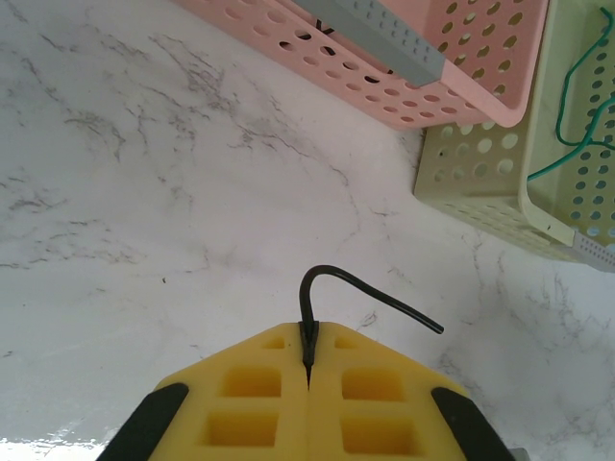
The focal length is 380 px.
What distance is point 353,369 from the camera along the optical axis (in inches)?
2.82

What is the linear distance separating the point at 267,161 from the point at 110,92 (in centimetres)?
8.2

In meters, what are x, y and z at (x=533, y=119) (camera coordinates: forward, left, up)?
(0.194, -0.119, 0.058)

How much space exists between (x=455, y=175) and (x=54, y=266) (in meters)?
0.220

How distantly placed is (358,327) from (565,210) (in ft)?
0.849

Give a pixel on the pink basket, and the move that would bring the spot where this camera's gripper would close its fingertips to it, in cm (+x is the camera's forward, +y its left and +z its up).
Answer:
(404, 58), offset (5.4, -3.8, 9.9)

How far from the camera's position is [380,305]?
25.3cm

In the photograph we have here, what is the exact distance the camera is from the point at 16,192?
15.0 centimetres

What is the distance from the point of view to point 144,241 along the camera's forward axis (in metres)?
0.176

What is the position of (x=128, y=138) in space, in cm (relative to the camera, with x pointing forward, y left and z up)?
(17.1, 8.2, 4.2)

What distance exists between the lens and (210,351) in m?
0.193

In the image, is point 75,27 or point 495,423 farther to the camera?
point 495,423

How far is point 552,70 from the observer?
35.7 centimetres

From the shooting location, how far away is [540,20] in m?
0.197

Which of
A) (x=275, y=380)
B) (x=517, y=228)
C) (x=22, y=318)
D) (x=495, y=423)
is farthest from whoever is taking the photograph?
(x=495, y=423)

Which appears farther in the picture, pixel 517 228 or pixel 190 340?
pixel 517 228

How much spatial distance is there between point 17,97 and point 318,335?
15.7 cm

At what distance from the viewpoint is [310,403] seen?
62mm
